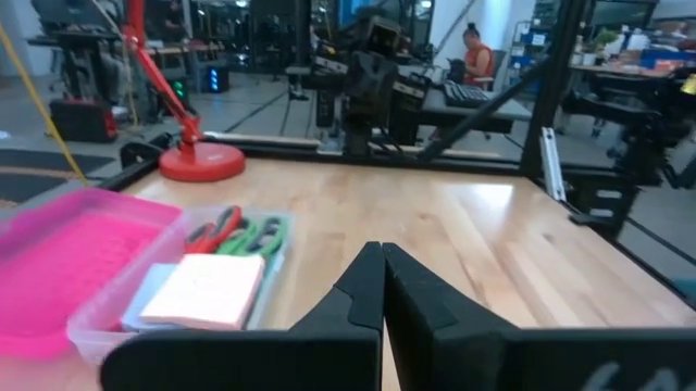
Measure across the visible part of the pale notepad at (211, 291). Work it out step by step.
Physical span ≈ 7.7 cm
Edge pixels: (159, 290), (256, 293)
Span in the image = √((256 − 159)² + (293 − 290)²) = 97 px
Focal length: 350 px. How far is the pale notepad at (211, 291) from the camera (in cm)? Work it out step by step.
Distance = focal length × physical span / span in the image = 350 × 7.7 / 97 = 27.8 cm
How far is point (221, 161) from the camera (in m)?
0.620
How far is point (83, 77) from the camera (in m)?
3.670
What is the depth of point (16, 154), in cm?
293.5
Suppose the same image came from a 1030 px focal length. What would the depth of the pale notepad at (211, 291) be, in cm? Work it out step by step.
Distance = focal length × physical span / span in the image = 1030 × 7.7 / 97 = 81.8 cm
